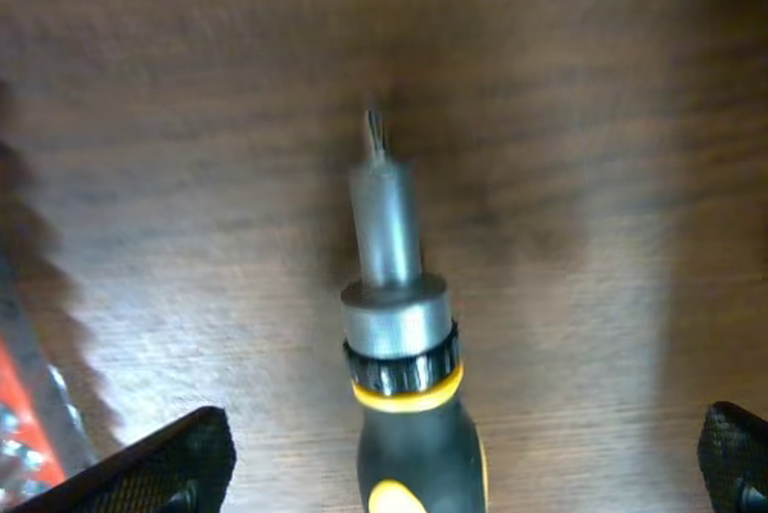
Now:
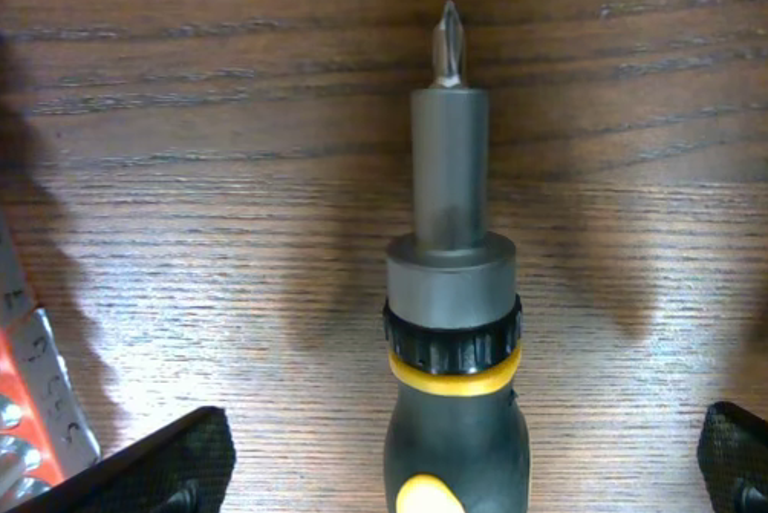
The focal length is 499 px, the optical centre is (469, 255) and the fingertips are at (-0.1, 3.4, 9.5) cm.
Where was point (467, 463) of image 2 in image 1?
[423, 467]
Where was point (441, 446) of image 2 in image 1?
[400, 455]
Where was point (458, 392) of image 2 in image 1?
[410, 408]
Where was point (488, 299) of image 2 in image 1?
[426, 329]
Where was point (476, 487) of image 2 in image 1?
[433, 487]
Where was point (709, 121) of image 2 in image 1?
[602, 170]
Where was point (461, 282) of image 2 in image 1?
[402, 317]
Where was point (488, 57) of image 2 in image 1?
[409, 131]
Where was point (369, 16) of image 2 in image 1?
[310, 110]
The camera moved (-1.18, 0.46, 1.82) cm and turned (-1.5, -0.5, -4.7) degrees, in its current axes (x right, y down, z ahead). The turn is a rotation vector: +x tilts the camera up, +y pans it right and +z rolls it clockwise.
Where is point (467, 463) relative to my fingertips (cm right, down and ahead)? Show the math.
Match in image 1: (423, 467)
Lens distortion: small
With the camera's turn undone = (423, 467) rotated by (1.5, 0.5, 4.7) degrees = (411, 447)
Shift in x = 411 − 467 = -56 px
Pixels from centre = 411 − 469 = -58 px
Depth = (focal length × move right − pixels from centre × move ahead) ÷ shift = (499 × (-1.18) − (-58) × 1.82) ÷ (-56) = (-588.82 − (-105.56)) ÷ (-56) = -483.26 ÷ (-56) = 8.6 cm
Right of the camera = (x − centre x) × depth ÷ focal length = (467 − 469) × 8.6 ÷ 499 = 0.0 cm
Down from the camera = (y − centre y) × depth ÷ focal length = (463 − 255) × 8.6 ÷ 499 = 3.6 cm
Offset = (right, down, depth) − fingertips = (0.0, 3.6, 8.6) − (-0.1, 3.4, 9.5) = (0.1, 0.2, -0.9) cm
Would the fingertips close on that exact spot? yes
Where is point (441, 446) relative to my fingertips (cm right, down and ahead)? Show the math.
Match in image 1: (400, 455)
Lens distortion: small
With the camera's turn undone = (400, 455) rotated by (1.5, 0.5, 4.7) degrees = (390, 434)
Shift in x = 390 − 441 = -51 px
Pixels from centre = 390 − 469 = -79 px
Depth = (focal length × move right − pixels from centre × move ahead) ÷ shift = (499 × (-1.18) − (-79) × 1.82) ÷ (-51) = (-588.82 − (-143.78)) ÷ (-51) = -445.04 ÷ (-51) = 8.7 cm
Right of the camera = (x − centre x) × depth ÷ focal length = (441 − 469) × 8.7 ÷ 499 = -0.5 cm
Down from the camera = (y − centre y) × depth ÷ focal length = (446 − 255) × 8.7 ÷ 499 = 3.3 cm
Offset = (right, down, depth) − fingertips = (-0.5, 3.3, 8.7) − (-0.1, 3.4, 9.5) = (-0.4, -0.1, -0.8) cm
Would the fingertips close on that exact spot? yes
